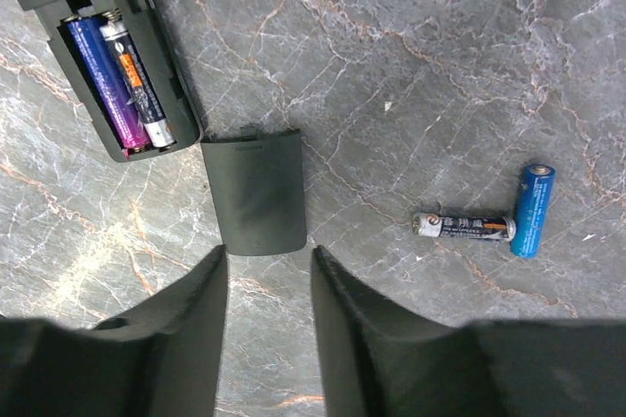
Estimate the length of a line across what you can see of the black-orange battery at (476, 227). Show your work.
Physical size ≈ 4.3 cm
Edges: (412, 224), (514, 229)
Size in the image = sqrt((514 - 412)^2 + (229 - 224)^2) = 102 px
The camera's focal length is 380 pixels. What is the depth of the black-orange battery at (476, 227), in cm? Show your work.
Distance from the camera = focal length * physical size / size in the image = 380 * 4.3 / 102 = 16.0 cm
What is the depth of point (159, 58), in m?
0.120
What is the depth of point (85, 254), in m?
0.181
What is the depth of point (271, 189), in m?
0.153
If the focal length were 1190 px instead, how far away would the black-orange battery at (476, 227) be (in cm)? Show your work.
Distance from the camera = focal length * physical size / size in the image = 1190 * 4.3 / 102 = 50.2 cm
